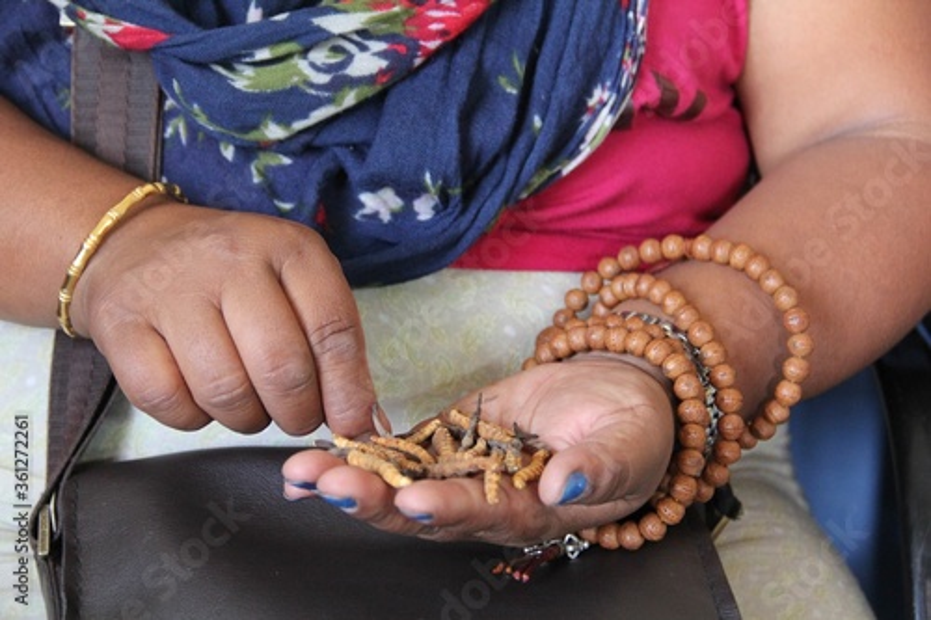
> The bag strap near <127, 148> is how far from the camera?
69.6 cm
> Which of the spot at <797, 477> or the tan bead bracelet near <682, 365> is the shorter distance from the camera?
the tan bead bracelet near <682, 365>
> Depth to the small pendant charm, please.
62.2 cm
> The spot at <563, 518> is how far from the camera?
60.2 cm
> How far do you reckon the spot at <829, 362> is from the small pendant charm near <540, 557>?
18.0 cm
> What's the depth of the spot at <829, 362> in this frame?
72.0 cm
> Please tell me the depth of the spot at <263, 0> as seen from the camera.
66.4 cm
